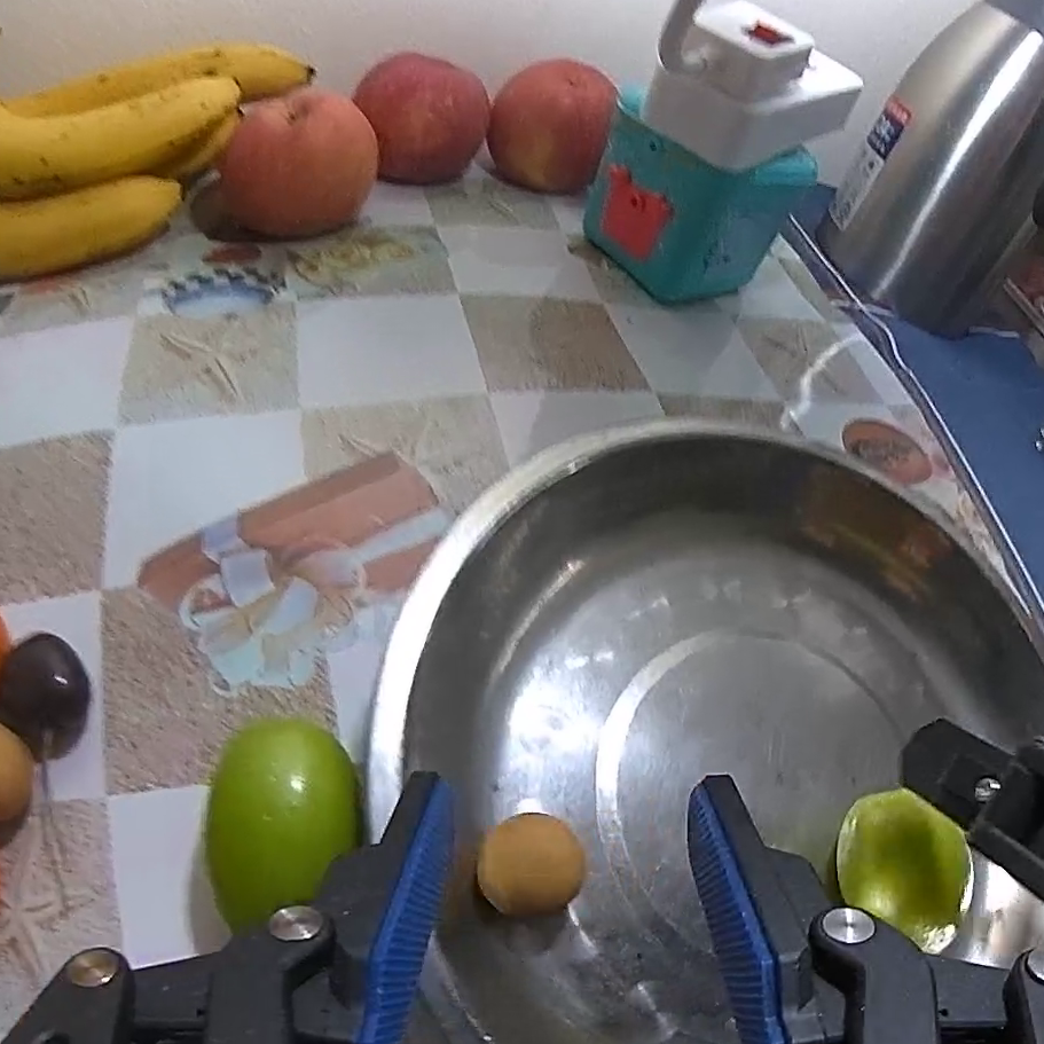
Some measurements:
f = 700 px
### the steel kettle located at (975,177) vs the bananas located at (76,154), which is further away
The steel kettle

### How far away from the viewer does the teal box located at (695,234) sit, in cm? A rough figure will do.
27 centimetres

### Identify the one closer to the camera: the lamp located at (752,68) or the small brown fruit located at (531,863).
The small brown fruit

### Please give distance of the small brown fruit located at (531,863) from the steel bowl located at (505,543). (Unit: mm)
82 millimetres

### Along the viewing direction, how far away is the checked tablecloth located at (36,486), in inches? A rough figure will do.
7 inches

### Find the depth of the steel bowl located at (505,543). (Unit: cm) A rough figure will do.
18 centimetres

